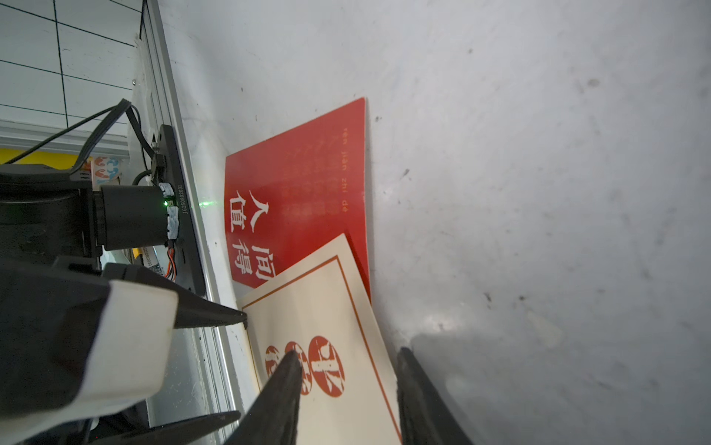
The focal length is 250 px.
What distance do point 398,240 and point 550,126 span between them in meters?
0.053

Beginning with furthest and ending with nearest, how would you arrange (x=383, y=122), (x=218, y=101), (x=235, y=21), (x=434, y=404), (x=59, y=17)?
(x=59, y=17) → (x=218, y=101) → (x=235, y=21) → (x=383, y=122) → (x=434, y=404)

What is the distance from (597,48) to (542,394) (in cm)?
7.9

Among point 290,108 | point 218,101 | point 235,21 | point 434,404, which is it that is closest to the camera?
point 434,404

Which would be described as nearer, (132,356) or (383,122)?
(132,356)

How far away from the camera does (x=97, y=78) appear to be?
41.3 centimetres

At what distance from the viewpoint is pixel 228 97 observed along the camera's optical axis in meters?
0.183

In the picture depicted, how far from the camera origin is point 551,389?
6.4 cm

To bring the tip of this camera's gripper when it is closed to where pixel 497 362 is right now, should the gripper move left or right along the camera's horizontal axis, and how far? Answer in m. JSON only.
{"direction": "right", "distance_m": 0.044}

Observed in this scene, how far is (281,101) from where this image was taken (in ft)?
0.450

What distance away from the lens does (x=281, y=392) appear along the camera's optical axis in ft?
0.236

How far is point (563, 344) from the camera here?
6.2 centimetres

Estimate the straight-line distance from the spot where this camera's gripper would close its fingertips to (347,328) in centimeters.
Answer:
1.8

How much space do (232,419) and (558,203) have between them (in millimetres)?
191

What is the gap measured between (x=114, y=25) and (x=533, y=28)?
0.538 metres

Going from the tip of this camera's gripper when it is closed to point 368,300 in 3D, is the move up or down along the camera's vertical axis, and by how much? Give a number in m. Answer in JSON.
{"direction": "up", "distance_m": 0.020}

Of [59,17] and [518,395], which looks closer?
[518,395]

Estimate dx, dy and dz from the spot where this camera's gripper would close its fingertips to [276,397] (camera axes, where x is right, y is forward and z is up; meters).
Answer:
(-0.020, -0.025, 0.005)

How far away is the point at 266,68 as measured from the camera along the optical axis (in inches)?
5.72

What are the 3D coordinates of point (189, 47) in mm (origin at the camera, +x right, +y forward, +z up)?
(-148, 235, 154)

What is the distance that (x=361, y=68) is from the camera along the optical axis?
9.8cm

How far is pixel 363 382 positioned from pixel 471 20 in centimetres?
12.7

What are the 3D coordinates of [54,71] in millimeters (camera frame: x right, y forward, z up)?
(-448, 382, 218)

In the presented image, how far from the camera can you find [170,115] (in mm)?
291

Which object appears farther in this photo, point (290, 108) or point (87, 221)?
point (87, 221)

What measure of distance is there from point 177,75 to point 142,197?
12.7cm

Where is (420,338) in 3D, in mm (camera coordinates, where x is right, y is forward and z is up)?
(27, 89, -39)
